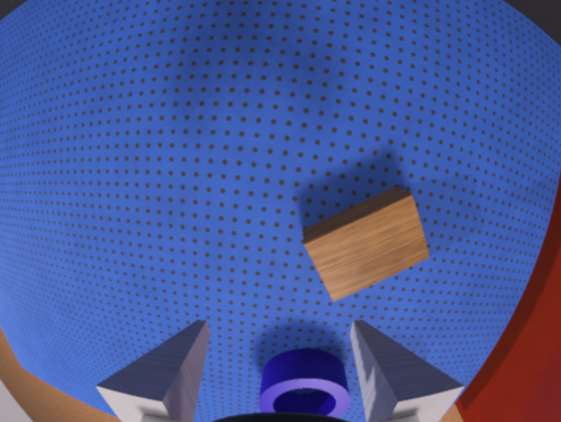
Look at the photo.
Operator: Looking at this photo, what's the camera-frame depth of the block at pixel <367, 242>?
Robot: 7.9 in.
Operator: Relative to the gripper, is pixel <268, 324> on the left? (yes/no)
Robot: Yes.
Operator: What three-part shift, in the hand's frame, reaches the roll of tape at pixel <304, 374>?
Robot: Right: 1.0 in, then down: 5.0 in, then forward: 2.7 in.
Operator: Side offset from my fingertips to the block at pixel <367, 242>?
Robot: Right: 2.8 in.
